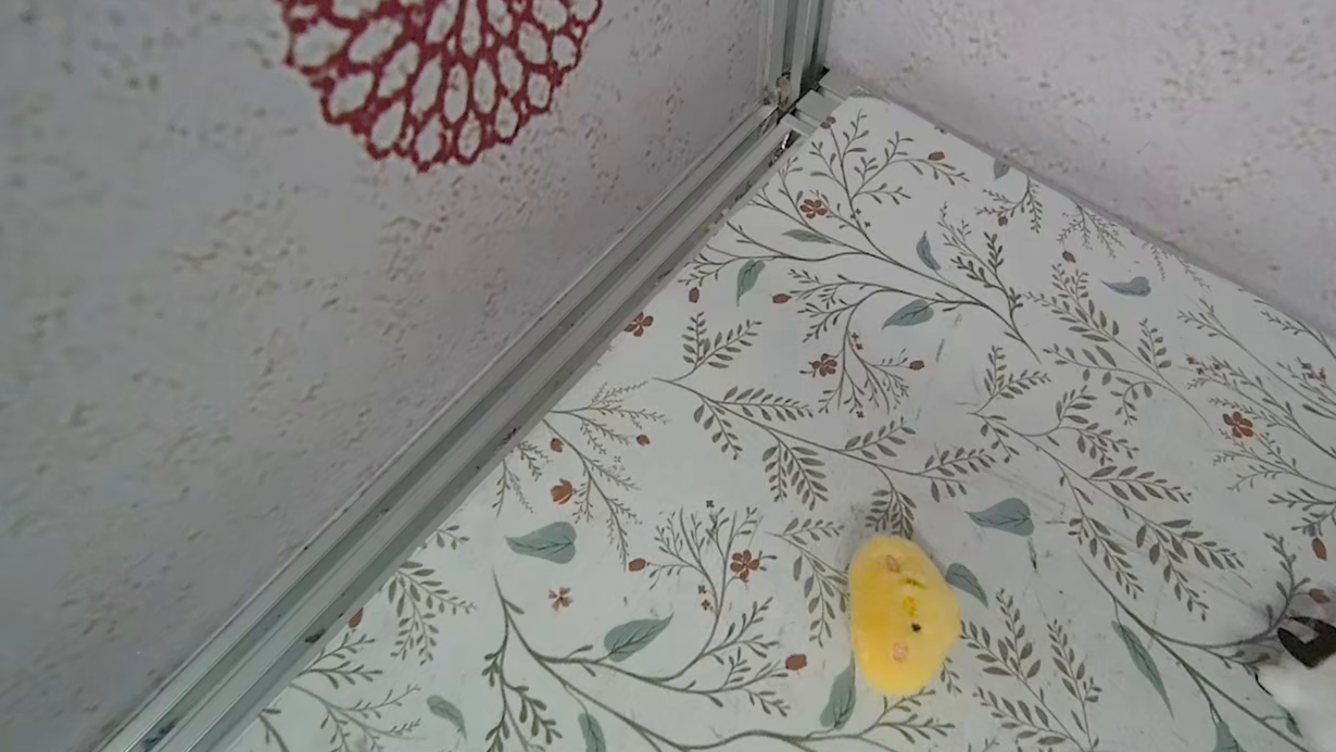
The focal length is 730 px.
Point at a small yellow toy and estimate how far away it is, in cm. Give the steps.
Location: (902, 600)
Endpoints: (852, 618), (960, 612)
Size in pixels = sqrt((960 - 852)^2 + (618 - 612)^2) = 108 px
True size ≈ 4.7 cm
Distance from the camera = focal length * true size / size in pixels = 730 * 4.7 / 108 = 31.8 cm
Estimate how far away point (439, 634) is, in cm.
32.6
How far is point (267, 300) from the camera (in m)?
0.305
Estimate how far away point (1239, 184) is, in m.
0.429
